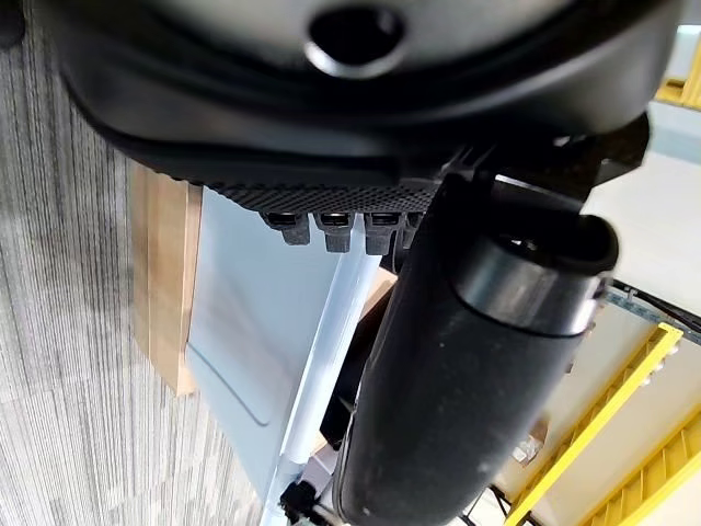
Query: Does the spot at (271,181) appear closer to the camera than the spot at (207,467) in this picture?
Result: Yes.
Query: Where along the depth axis is the spot at (479,476), counting from the camera?
Result: 0.080 meters.
Query: What is the distance between the camera and the spot at (363,175)?
Result: 0.061 meters.
Query: Give me the direct distance from the spot at (356,194) to the spot at (363,175).
Result: 0.015 meters.
Query: Quick one: depth of the spot at (356,194)?
Result: 0.076 meters.
Query: Where along the depth axis is the spot at (483,404), counting from the camera?
Result: 0.069 meters.
Query: Need depth of the spot at (584,328) from the camera.
Result: 0.061 meters.
